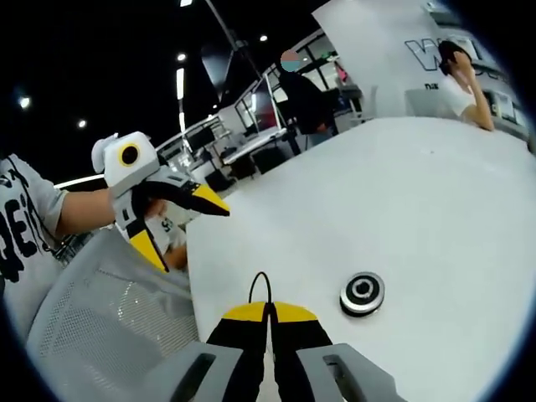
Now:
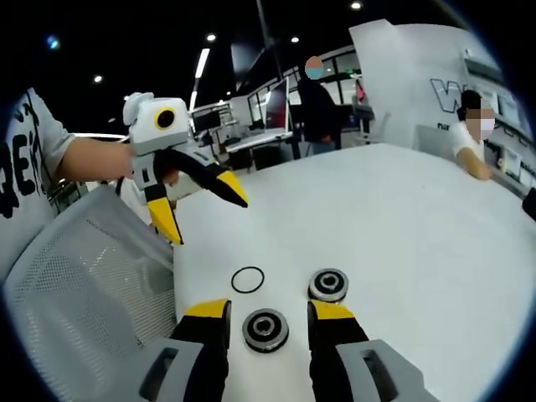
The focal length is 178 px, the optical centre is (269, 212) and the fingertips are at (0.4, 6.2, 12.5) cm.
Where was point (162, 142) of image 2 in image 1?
[135, 178]
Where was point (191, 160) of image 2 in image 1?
[167, 185]
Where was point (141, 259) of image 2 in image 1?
[156, 295]
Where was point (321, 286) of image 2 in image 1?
[354, 295]
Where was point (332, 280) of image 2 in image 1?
[365, 287]
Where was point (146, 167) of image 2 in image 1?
[125, 205]
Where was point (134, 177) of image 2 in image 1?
[117, 218]
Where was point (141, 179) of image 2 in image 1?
[122, 219]
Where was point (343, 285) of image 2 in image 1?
[378, 290]
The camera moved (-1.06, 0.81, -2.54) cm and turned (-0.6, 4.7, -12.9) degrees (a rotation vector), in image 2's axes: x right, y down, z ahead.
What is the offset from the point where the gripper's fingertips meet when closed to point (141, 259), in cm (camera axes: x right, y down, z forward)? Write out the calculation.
In image 1: (156, 295)
Lens distortion: too large to triangulate
Depth: about 22.0 cm
Right of the camera: about -20.4 cm
Down from the camera: about 7.4 cm
From the fingertips = (right, down, depth) - fingertips = (-20.4, 7.4, 22.0) - (0.4, 6.2, 12.5) = (-20.8, 1.2, 9.5) cm
Would the fingertips close on that exact spot? no
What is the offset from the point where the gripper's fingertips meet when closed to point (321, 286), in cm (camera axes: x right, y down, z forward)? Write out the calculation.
In image 1: (354, 295)
Lens distortion: too large to triangulate
Depth: about 16.3 cm
Right of the camera: about 5.2 cm
Down from the camera: about 7.4 cm
From the fingertips = (right, down, depth) - fingertips = (5.2, 7.4, 16.3) - (0.4, 6.2, 12.5) = (4.8, 1.2, 3.8) cm
Would the fingertips close on that exact spot? no
